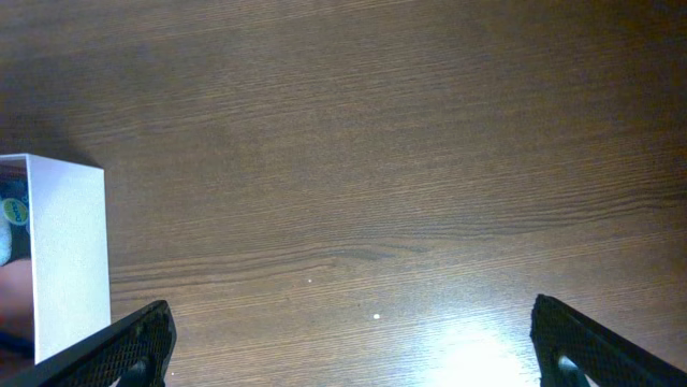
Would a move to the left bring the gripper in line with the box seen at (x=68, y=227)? Yes.
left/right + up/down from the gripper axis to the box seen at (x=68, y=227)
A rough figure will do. 245 mm left, 85 mm down.
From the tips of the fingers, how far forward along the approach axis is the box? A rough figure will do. 194 mm.
